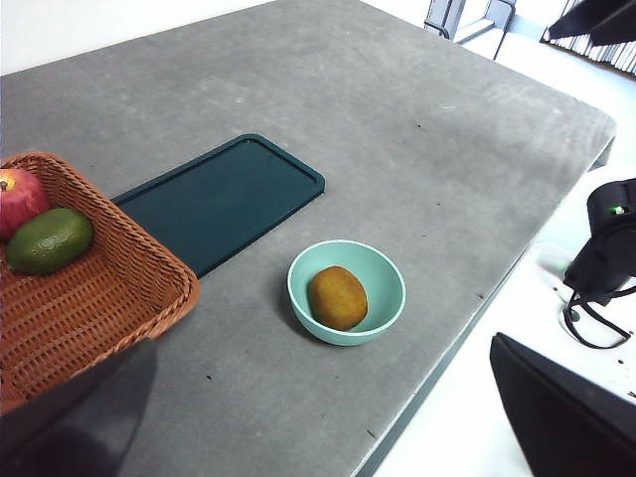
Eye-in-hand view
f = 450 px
Checking: how far is pixel (590,331) from my camera right now (centimeters)? Round it. Answer: ~52 cm.
Checking: how far is pixel (398,253) from my camera right now (centimeters)? Round it. Answer: ~57 cm.
Distance of the plate at (220,199) from the lens (centimeters)? Round it. Answer: ~59 cm.
closer to camera: the desk at (447,149) or the bowl at (378,318)? Answer: The bowl.
farther from camera: pixel (407,184) than pixel (436,64)? Write 1 for yes and 0 for no. Answer: 0
How far off is pixel (462,205) from whoever took this picture (centimeters)? Round it. Answer: ~65 cm.
